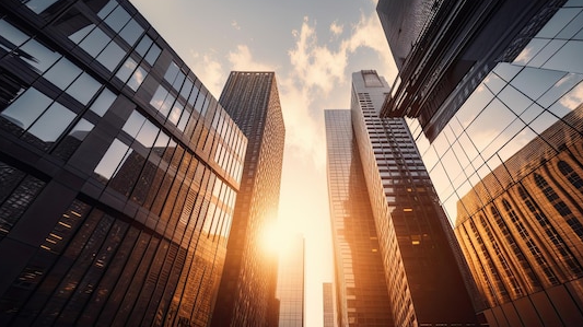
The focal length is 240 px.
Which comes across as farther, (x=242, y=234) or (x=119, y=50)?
(x=242, y=234)

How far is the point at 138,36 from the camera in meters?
20.4

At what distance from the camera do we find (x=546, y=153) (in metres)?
11.6

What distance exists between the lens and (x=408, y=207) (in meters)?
61.9

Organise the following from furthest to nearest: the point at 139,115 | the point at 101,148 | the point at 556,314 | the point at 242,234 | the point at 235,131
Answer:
the point at 242,234 > the point at 235,131 > the point at 139,115 > the point at 101,148 > the point at 556,314

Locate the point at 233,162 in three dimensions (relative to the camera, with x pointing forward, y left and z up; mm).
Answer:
(33210, 7532, 176)

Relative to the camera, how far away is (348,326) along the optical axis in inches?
2753

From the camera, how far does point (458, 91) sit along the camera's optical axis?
1862 centimetres

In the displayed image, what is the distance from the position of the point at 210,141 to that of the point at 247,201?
42472mm

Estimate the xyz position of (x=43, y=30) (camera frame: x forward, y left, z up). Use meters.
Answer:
(14.53, 13.66, 7.43)

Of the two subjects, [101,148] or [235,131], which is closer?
[101,148]

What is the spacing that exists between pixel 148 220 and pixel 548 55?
84.3 feet

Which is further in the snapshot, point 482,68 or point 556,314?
point 482,68

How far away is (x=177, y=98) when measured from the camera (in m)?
23.4

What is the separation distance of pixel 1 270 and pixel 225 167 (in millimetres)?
20264

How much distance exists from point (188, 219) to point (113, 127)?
31.4 ft

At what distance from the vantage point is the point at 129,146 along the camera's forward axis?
17970 millimetres

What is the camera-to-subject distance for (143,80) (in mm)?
20048

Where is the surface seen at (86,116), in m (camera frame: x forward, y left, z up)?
(15.70, 12.25, 2.87)

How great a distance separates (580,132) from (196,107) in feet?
92.6

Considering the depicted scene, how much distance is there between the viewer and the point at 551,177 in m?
11.5

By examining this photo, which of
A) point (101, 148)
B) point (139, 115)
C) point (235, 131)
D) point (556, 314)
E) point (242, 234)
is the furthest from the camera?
point (242, 234)

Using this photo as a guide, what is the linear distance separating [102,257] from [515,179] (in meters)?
24.7
